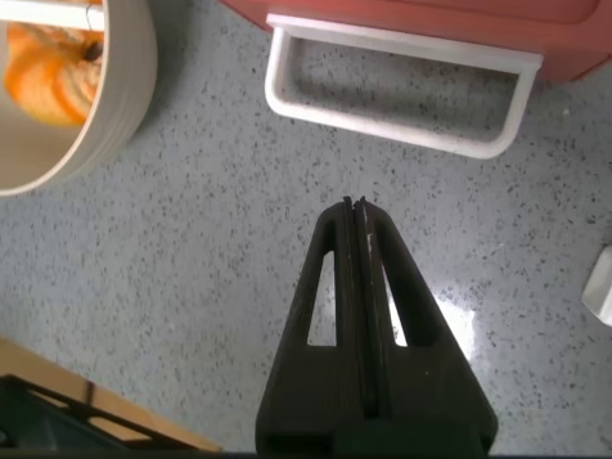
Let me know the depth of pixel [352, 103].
Around 11.3 in.
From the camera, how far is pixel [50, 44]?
Around 12.1 in.
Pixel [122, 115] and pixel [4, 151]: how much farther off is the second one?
Around 1.9 in.
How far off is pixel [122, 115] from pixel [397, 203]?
Around 7.4 in.
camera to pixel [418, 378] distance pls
Around 3.0 in.
